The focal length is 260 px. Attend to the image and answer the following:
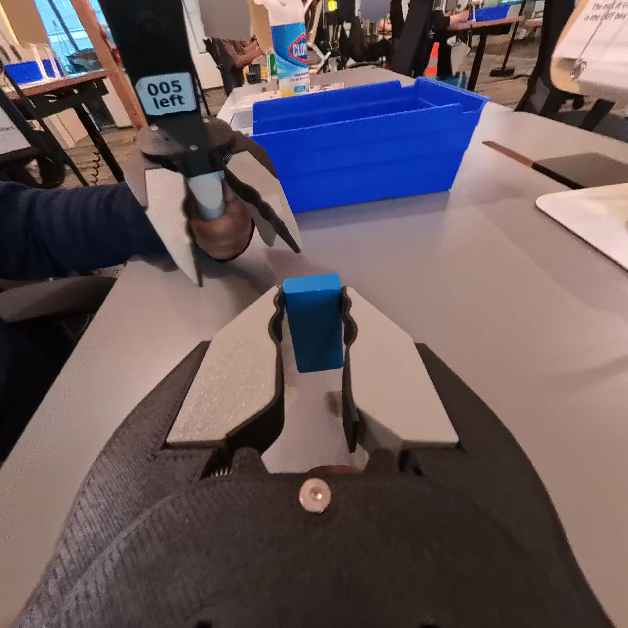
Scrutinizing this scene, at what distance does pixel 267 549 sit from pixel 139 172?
23.2 centimetres

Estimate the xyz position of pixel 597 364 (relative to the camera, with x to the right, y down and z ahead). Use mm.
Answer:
(196, 35, 182)

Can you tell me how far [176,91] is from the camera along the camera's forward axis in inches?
7.91

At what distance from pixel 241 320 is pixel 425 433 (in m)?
0.07

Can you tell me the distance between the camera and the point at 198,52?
4.61 m

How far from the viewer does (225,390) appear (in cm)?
7.5

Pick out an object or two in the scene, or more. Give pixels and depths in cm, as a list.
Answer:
- blue block [313,326]: 14.3 cm
- blue bin [367,159]: 32.9 cm
- grey table [442,278]: 25.7 cm
- spray bottle [294,51]: 63.3 cm

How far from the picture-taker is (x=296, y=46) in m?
0.63

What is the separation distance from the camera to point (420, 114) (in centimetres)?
29.5

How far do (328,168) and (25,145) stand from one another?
80.1 centimetres

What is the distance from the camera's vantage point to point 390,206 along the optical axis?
0.36 m

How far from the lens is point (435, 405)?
7.2 cm

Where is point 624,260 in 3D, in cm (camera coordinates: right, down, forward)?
(28.5, -4.9, 24.1)

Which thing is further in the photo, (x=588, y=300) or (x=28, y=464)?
(x=588, y=300)

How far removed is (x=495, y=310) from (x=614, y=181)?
1.048 feet

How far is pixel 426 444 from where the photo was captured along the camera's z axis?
63mm

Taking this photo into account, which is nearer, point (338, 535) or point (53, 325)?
point (338, 535)
